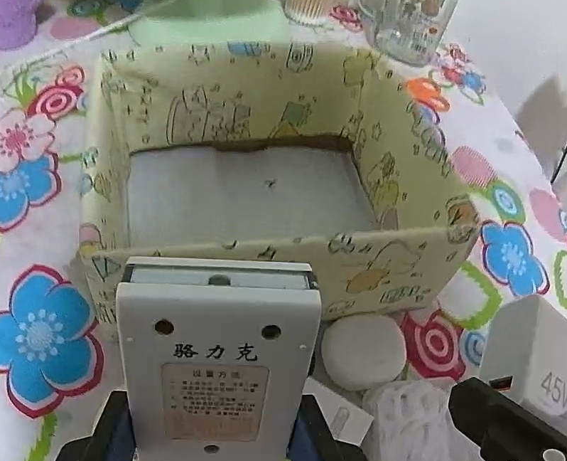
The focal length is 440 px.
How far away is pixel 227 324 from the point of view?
0.288 feet

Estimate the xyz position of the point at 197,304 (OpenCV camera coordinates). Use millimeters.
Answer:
(-17, 15, 85)

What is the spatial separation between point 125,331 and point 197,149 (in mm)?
251

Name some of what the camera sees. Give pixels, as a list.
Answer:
- box (276, 257)

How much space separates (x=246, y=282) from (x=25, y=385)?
0.196 meters

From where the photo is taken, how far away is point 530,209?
0.392 metres

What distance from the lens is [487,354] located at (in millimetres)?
142

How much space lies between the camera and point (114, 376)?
22.5cm

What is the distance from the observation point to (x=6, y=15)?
0.345 metres

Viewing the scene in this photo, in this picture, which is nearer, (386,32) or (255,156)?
(255,156)

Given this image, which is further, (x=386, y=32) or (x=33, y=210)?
(x=386, y=32)

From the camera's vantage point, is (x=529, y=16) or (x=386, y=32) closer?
(x=386, y=32)

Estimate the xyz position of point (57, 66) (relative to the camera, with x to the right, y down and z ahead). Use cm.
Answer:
(-21.3, -17.0, 36.9)

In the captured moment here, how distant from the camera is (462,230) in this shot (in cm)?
20.8

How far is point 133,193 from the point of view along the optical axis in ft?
0.941

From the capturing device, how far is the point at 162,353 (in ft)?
0.293

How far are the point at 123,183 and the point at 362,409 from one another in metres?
0.199

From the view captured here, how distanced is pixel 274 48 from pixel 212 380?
0.232 m
